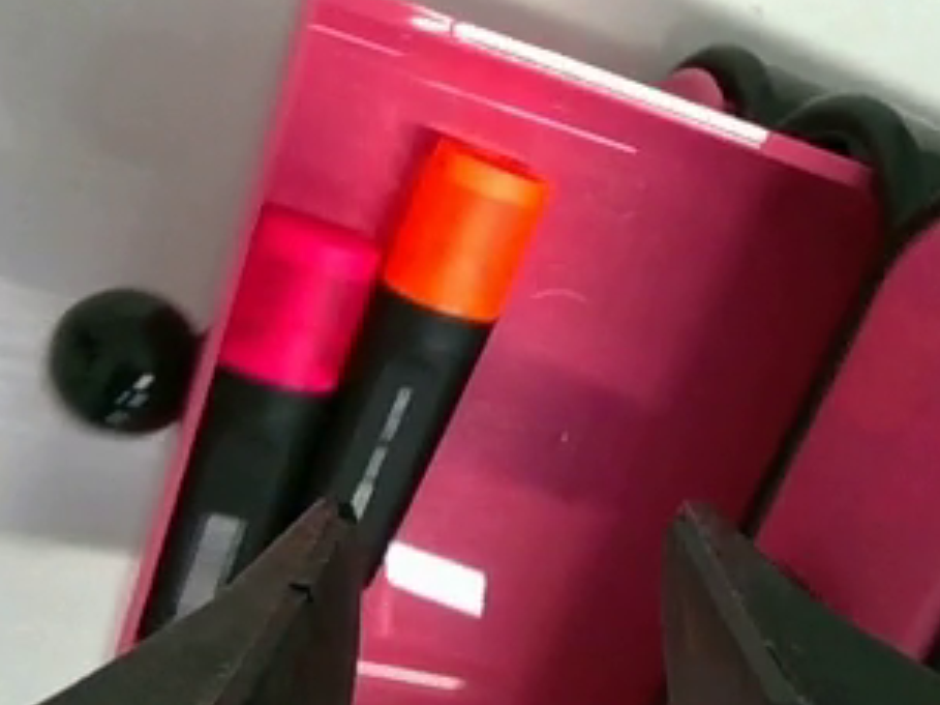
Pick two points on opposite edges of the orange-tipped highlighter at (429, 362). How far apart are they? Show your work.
Actual size ≈ 2.5 cm
Edge pixels: (361, 335), (467, 378)
Apparent size = √((467 - 361)² + (378 - 335)²) = 114 px
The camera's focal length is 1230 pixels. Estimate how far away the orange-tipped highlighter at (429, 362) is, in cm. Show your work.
Distance = focal length × actual size / apparent size = 1230 × 2.5 / 114 = 27.0 cm
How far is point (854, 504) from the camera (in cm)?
22.7
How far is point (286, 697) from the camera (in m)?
0.098
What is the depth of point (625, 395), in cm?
28.8
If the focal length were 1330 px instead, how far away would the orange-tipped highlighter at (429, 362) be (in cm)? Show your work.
Distance = focal length × actual size / apparent size = 1330 × 2.5 / 114 = 29.2 cm
